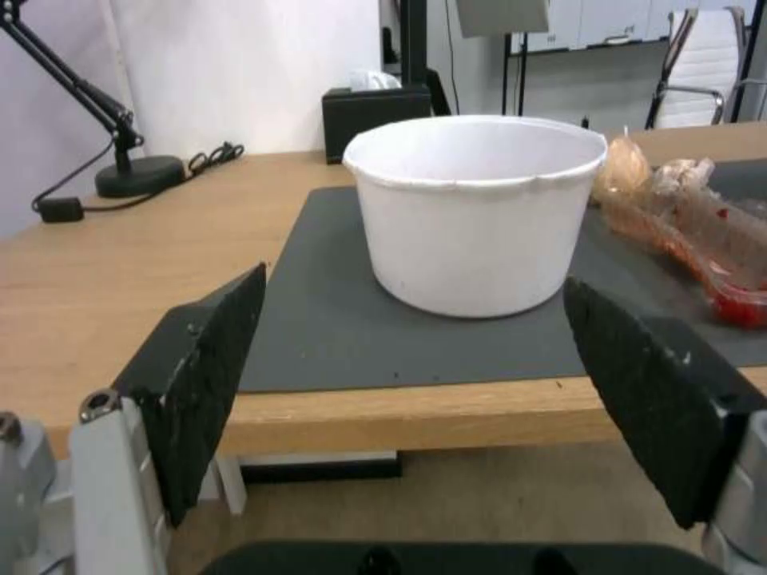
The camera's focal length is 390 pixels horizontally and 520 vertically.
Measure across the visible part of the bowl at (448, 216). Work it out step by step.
Actual span ≈ 17.5 cm
Opposite edges: (362, 216), (582, 216)
Apparent span = 582 − 362 = 220 px
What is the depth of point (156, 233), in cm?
50.8
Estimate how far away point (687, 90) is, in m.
2.026
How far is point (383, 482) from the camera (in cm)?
116.1
